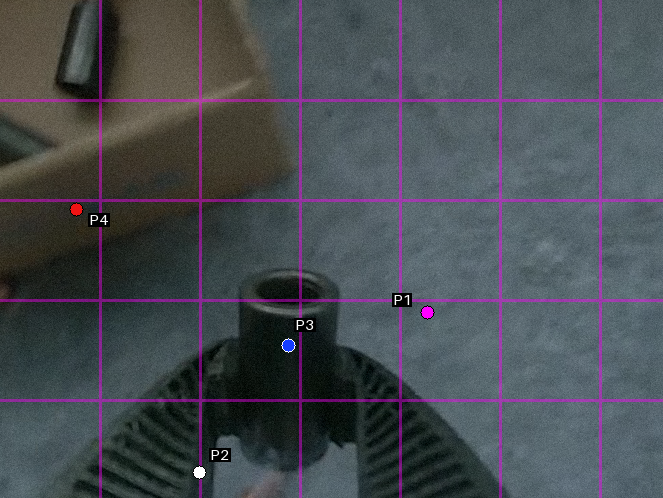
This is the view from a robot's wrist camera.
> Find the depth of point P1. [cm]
roughly 18.5 cm
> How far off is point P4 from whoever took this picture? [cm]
roughly 18.4 cm
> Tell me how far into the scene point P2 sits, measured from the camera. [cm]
roughly 9.3 cm
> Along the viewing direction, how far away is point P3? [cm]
roughly 10.3 cm
